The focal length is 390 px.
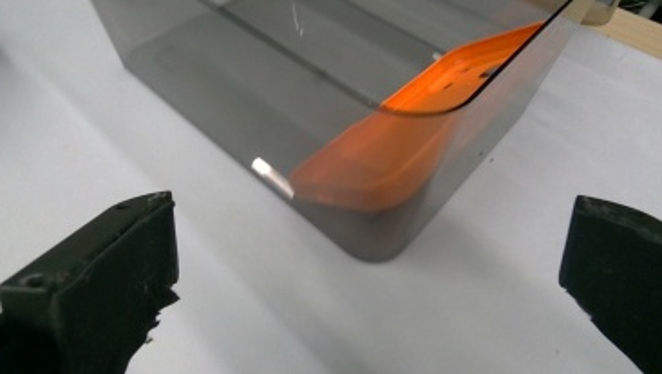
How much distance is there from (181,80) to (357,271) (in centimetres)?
12.7

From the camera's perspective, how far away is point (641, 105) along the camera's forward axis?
0.251 metres

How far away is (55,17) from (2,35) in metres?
0.036

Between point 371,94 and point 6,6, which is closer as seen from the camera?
point 371,94

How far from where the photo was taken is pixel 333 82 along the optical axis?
0.109 metres

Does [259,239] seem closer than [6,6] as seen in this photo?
Yes

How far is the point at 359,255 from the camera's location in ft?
0.606

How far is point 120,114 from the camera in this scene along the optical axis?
0.760 ft

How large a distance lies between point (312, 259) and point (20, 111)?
0.199 m

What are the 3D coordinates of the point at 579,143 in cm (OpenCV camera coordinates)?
(14.7, -2.6, 23.2)

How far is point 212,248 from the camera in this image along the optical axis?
0.185 metres

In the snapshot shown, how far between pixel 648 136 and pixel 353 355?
0.221 metres

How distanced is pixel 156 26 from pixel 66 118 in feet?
0.333

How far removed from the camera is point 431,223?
19.8cm

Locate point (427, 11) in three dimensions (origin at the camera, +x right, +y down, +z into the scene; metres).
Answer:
(0.075, -0.137, 0.302)

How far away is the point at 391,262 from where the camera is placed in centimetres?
18.5

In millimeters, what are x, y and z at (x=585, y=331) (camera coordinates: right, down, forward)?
(110, 63, 171)

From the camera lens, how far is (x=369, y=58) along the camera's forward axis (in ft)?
0.874

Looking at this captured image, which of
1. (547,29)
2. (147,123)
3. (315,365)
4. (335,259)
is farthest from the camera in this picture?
(147,123)

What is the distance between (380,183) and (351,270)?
0.061 metres

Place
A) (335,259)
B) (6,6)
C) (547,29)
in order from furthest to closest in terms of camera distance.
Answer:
(6,6) > (335,259) > (547,29)

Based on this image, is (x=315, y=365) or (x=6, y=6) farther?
(x=6, y=6)

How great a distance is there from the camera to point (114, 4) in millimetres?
191
